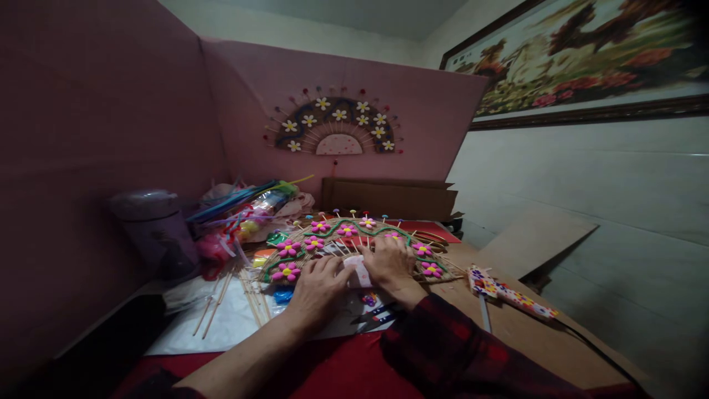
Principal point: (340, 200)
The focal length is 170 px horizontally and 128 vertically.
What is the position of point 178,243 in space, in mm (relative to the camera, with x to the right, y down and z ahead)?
(-270, 96, 289)

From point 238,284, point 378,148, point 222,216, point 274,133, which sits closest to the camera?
point 238,284

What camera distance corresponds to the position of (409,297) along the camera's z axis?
252 millimetres

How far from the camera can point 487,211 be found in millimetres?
1457

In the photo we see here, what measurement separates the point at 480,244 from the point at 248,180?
1.803 m

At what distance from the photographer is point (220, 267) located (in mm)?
348

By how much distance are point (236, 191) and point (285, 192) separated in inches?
4.89

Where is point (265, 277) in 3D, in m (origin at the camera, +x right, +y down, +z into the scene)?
(-0.133, 0.182, 0.309)

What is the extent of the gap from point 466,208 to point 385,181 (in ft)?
4.521

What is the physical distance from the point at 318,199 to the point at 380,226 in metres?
0.285

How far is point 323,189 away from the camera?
0.621m

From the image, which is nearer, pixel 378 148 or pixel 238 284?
pixel 238 284

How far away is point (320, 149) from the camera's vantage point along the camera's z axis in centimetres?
53.8

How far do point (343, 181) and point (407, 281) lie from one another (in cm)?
44.6

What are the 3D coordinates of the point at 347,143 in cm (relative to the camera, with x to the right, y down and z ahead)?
(2.3, -23.5, 53.7)

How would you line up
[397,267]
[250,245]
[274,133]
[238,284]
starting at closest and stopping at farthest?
[397,267]
[238,284]
[250,245]
[274,133]

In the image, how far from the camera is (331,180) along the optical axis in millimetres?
606

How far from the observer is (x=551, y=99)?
3.304 feet

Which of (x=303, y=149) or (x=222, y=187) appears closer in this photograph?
(x=222, y=187)

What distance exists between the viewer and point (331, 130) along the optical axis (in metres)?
0.518

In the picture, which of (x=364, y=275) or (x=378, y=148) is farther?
(x=378, y=148)

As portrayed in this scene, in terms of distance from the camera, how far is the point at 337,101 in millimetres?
478

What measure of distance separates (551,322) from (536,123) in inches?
56.70
